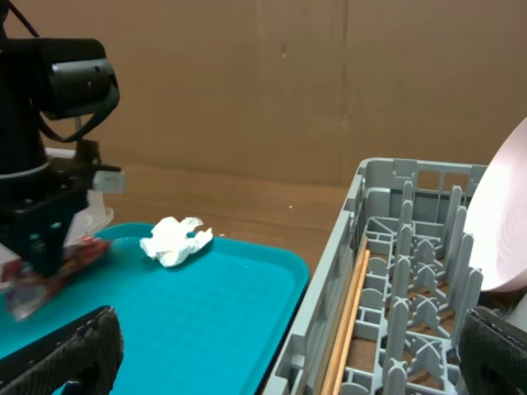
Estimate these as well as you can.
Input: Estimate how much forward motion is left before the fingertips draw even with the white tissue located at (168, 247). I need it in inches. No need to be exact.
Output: ~11 inches
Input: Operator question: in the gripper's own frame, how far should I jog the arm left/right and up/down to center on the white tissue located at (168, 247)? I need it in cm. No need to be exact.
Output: left 14 centimetres, down 16 centimetres
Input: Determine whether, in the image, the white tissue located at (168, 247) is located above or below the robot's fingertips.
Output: above
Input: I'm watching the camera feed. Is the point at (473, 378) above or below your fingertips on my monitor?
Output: below
